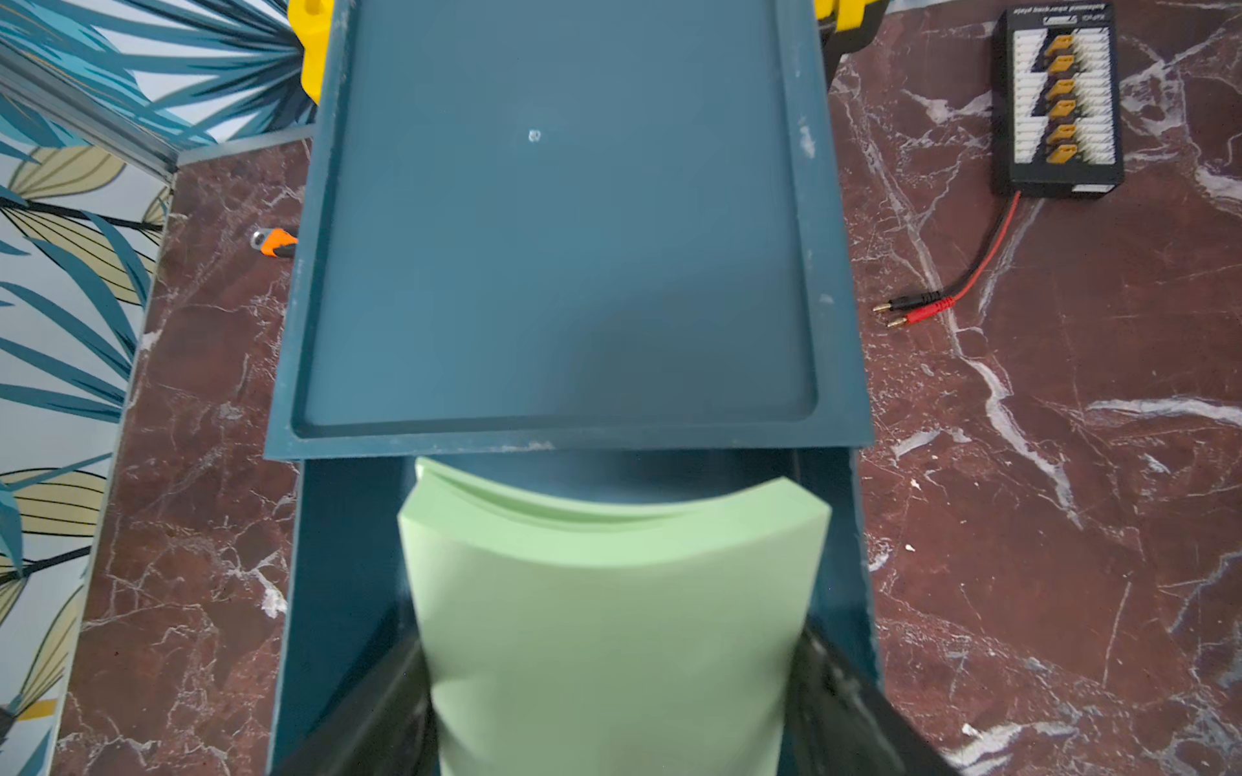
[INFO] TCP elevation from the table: 0.244 meters
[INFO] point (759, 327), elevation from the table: 0.223 meters
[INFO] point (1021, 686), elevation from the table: 0.000 meters
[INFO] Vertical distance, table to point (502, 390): 0.224 meters
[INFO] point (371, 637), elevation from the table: 0.175 meters
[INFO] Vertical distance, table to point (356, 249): 0.224 meters
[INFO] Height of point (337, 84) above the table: 0.228 meters
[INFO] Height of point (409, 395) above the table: 0.225 meters
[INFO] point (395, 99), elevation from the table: 0.224 meters
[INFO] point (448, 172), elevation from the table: 0.223 meters
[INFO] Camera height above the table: 0.346 meters
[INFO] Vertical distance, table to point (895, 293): 0.000 meters
